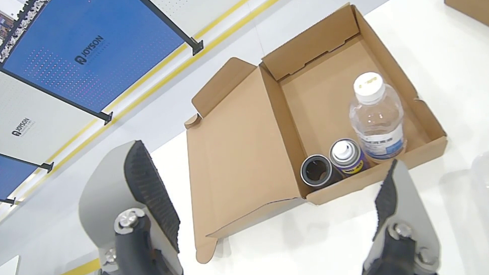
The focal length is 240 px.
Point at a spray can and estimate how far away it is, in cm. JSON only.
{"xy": [347, 155], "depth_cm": 32.2}
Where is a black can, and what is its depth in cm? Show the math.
Position in the image: (315, 172)
Edge pixels: (310, 156), (326, 186)
Size in pixels = √((326 - 310)² + (186 - 156)²) = 34 px
Real size ≈ 5.2 cm
Depth = focal length · real size / size in pixels = 240 · 5.2 / 34 = 36.7 cm
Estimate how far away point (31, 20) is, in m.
1.82
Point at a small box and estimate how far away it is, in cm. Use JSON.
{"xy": [325, 85], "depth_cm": 49.7}
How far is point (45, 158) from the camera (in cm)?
323.4
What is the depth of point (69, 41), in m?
2.06
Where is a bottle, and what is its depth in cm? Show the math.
Position in the image: (377, 119)
Edge pixels: (351, 125), (402, 106)
Size in pixels = √((402 - 351)² + (125 - 106)²) = 54 px
Real size ≈ 6.1 cm
Depth = focal length · real size / size in pixels = 240 · 6.1 / 54 = 27.1 cm
